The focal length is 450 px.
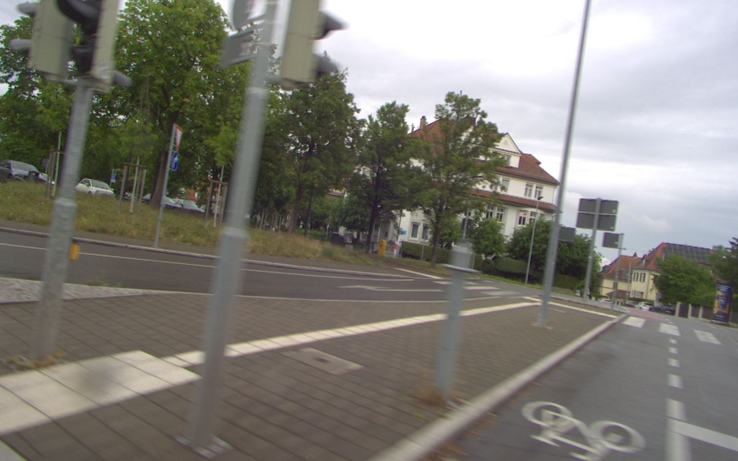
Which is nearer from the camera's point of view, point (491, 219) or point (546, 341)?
point (546, 341)

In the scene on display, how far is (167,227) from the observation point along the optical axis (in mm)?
16357

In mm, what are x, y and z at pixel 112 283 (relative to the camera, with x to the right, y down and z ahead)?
(-4389, 875, 7694)

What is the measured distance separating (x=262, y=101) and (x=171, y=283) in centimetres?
674

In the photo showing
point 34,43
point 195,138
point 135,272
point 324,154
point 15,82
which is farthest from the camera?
point 15,82

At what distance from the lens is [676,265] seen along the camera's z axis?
61.5 metres

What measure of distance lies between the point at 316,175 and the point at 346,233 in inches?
1228

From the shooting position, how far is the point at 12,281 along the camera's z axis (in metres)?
6.23

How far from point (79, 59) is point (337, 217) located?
44.6 meters

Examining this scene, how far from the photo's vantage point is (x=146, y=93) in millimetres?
19794

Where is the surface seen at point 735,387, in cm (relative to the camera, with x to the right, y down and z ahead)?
(580, 240, 725)

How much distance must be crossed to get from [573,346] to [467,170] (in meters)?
17.9

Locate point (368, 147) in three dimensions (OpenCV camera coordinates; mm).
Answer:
(-60, -4253, 24178)

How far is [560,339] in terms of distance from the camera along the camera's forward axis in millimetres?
8618

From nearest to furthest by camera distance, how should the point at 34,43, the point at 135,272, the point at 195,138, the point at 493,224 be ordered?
1. the point at 34,43
2. the point at 135,272
3. the point at 195,138
4. the point at 493,224

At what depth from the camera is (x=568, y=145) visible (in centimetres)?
1015

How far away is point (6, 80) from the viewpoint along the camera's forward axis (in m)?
25.3

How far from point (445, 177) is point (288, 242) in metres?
8.56

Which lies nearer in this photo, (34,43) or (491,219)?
(34,43)

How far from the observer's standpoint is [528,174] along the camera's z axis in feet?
169

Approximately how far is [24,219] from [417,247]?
33776 mm

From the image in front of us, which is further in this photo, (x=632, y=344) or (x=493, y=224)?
(x=493, y=224)

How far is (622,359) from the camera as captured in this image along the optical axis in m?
8.08
